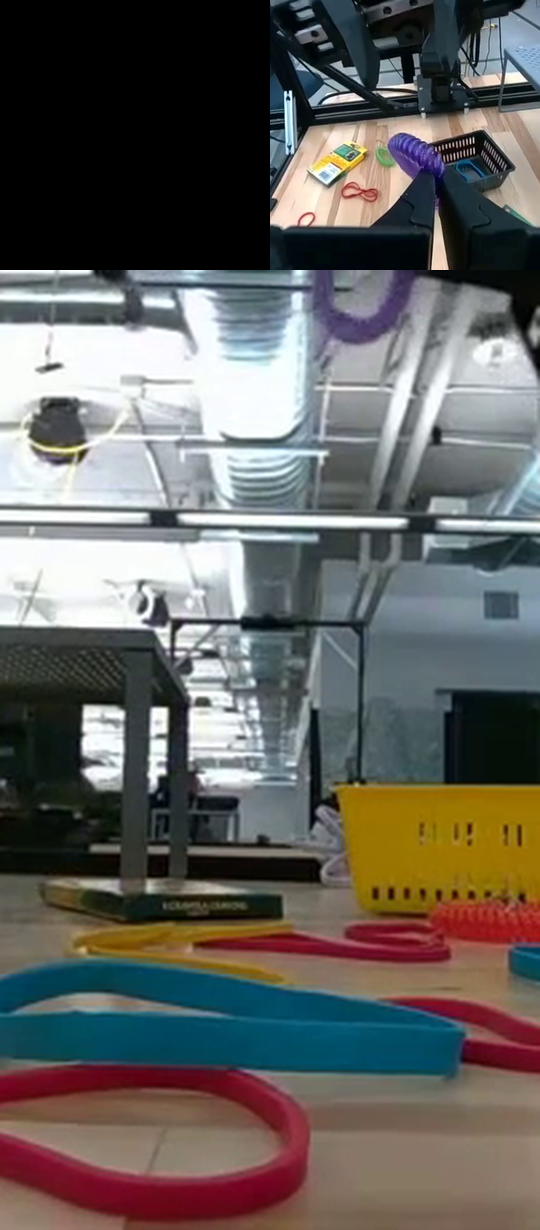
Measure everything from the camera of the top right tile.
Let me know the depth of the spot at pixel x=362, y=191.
Depth: 18 in.
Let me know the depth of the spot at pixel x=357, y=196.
Depth: 18 in.
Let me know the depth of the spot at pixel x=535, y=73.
Depth: 16 in.
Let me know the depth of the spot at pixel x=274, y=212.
Depth: 18 in.
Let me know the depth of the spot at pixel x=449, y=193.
Depth: 3 in.
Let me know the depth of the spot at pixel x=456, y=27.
Depth: 6 in.
